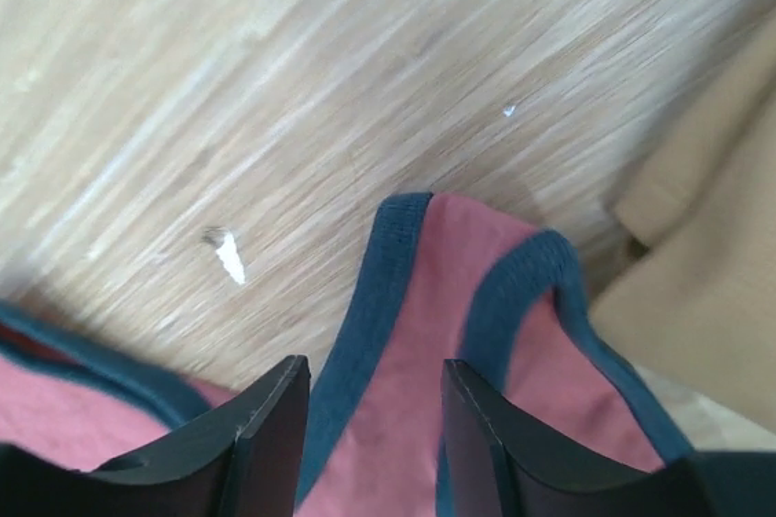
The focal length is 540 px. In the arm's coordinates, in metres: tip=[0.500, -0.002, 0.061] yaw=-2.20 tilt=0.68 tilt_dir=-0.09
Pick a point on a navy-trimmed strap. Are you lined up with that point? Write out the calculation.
Navy-trimmed strap: pixel (102, 369)
Where the gripper would land if lowered vertically: (414, 328)
Gap right in the picture ≈ -0.142 m
Gap up in the picture ≈ -0.038 m
Picture right, in the arm's axes = (cos(yaw), sin(yaw)) = (cos(-2.20), sin(-2.20)) = (-0.589, -0.808)
Picture up, in the arm's axes = (-sin(yaw), cos(yaw)) = (0.808, -0.589)
Move = gap right × picture right + gap up × picture up = -0.142 × (-0.589, -0.808) + (-0.038) × (0.808, -0.589) = (0.053, 0.137) m
Target = tip + move = (0.500, -0.002) + (0.053, 0.137) = (0.553, 0.135) m
Distance to move = √(0.053² + 0.137²) = 0.147 m
Lined up (within 0.02 m)? 0.147 ≥ 0.02, so no
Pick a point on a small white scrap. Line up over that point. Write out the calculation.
Small white scrap: pixel (222, 238)
Where the gripper would land if lowered vertically: (414, 328)
Gap right in the picture ≈ -0.080 m
Gap up in the picture ≈ 0.023 m
Picture right, in the arm's axes = (cos(yaw), sin(yaw)) = (cos(-2.20), sin(-2.20)) = (-0.589, -0.808)
Picture up, in the arm's axes = (-sin(yaw), cos(yaw)) = (0.808, -0.589)
Move = gap right × picture right + gap up × picture up = -0.080 × (-0.589, -0.808) + 0.023 × (0.808, -0.589) = (0.066, 0.051) m
Target = tip + move = (0.500, -0.002) + (0.066, 0.051) = (0.566, 0.049) m
Distance to move = √(0.066² + 0.051²) = 0.083 m
Lined up before moving (within 0.02 m)? 0.083 ≥ 0.02, so no
